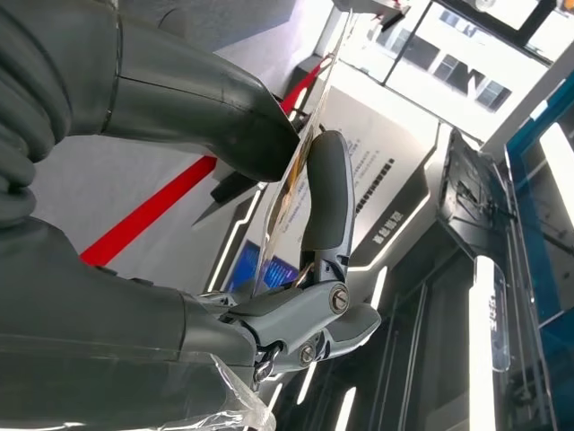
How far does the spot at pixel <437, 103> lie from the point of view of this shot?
Approximately 5.58 metres.

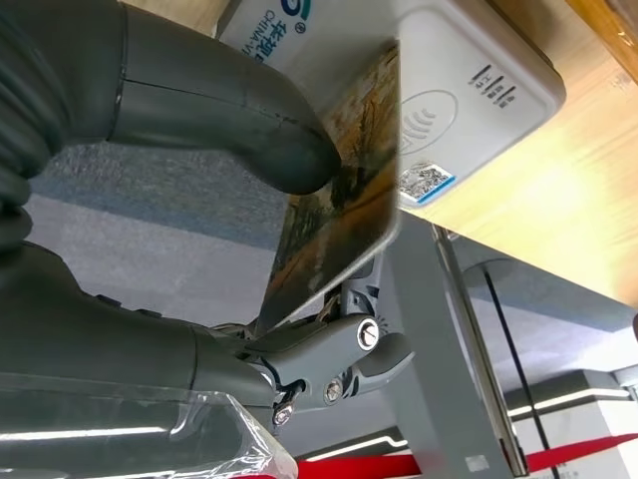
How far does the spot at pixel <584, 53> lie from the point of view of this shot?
Approximately 0.18 metres.

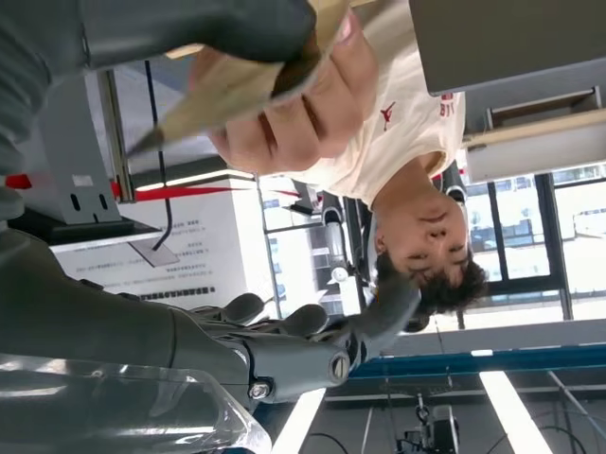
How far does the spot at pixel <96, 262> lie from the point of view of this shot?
Approximately 5.87 metres.

